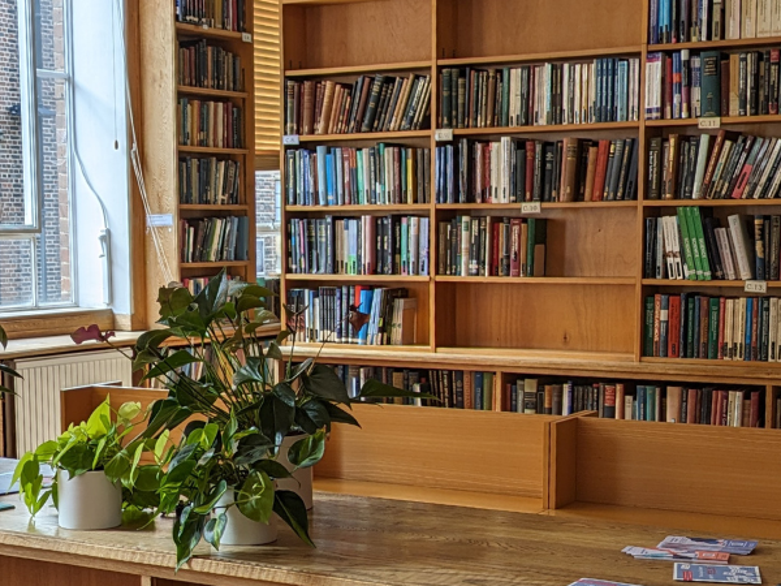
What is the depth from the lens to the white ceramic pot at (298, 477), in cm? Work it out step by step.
Edge pixels: (305, 434), (305, 507)
Physical size parallel to the image plane ≈ 11.0 cm
Apparent size = 507 − 434 = 73 px
Focal length ≈ 1360 px
Depth = focal length × physical size ÷ apparent size = 1360 × 11.0 ÷ 73 = 204.9 cm
